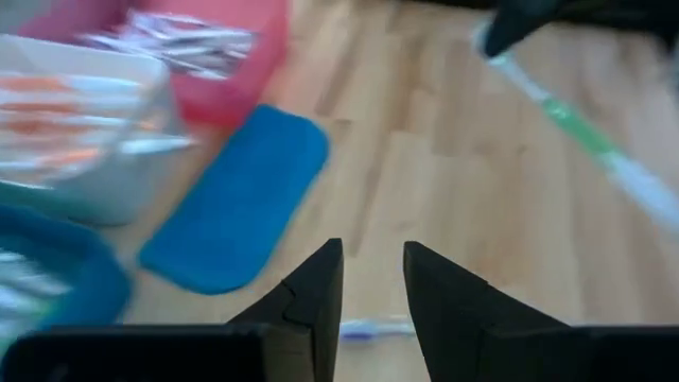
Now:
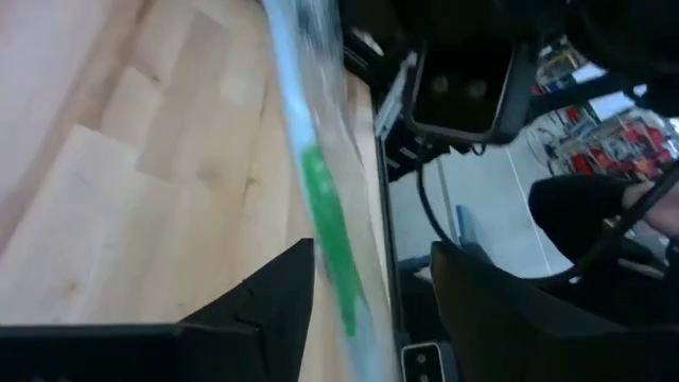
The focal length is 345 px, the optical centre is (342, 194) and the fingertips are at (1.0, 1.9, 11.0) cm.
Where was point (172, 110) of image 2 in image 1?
[449, 109]
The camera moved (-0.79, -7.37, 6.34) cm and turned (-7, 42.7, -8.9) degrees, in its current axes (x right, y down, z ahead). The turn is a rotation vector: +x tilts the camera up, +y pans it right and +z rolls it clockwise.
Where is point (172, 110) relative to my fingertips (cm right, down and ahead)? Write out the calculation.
Match in image 1: (449, 109)
Lens distortion: small
With the camera's turn undone = (449, 109) rotated by (7, -42.7, 8.9) degrees = (195, 54)
Disparity in y = 54 - 110 = -56 px
Pixels from centre = 54 - 194 = -140 px
Depth = (focal length × move down - pixels from centre × move ahead) / disparity = (345 × (-7.37) - (-140) × 6.34) / (-56) = (-2542.65 - (-887.6)) / (-56) = -1655.05 / (-56) = 29.6 cm
Right of the camera ≈ -14.7 cm
Down from the camera ≈ -7.2 cm
From the fingertips = (right, down, depth) - fingertips = (-14.7, -7.2, 29.6) - (1.0, 1.9, 11.0) = (-15.7, -9.1, 18.6) cm
If I closed now, would that point be between the fingertips? no
